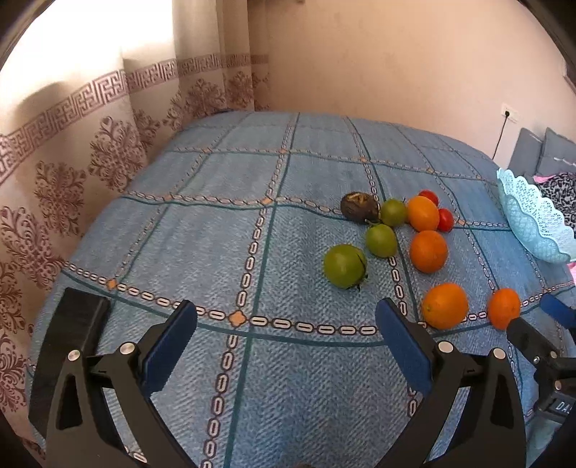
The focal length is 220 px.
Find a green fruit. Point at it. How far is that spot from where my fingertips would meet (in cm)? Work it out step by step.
Where the fingertips would meet: at (285, 295), depth ≈ 13.1 cm
Green fruit: at (345, 260), depth ≈ 15.0 cm
Forward = object depth - fingertip depth = 15.0 - 13.1 = 1.9 cm
Right of the fingertips ≈ 4.2 cm
Down from the fingertips ≈ -1.9 cm
Distance = sqrt(forward^2 + right^2 + down^2) = sqrt(1.9^2 + 4.2^2 + (-1.9)^2) = 5.0 cm
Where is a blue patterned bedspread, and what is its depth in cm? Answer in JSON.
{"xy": [287, 374], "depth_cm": 12.0}
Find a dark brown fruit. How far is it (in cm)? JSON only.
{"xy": [359, 207], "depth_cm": 20.9}
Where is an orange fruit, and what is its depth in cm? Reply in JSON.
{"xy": [445, 304], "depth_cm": 12.4}
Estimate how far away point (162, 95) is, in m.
0.351
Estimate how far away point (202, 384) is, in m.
0.111
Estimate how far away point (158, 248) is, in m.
0.188
